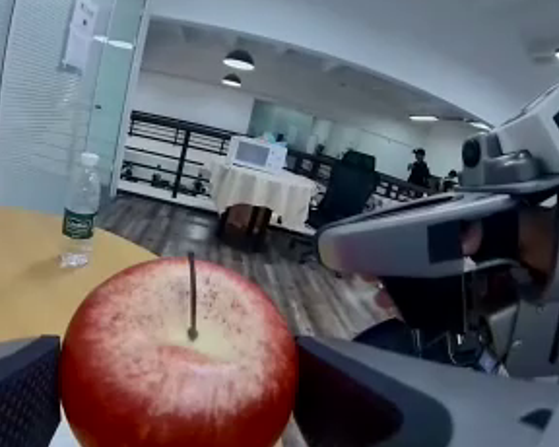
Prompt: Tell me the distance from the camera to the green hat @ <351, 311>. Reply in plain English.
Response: I don't see the green hat anywhere in the frame.

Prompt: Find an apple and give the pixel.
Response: <179, 370>

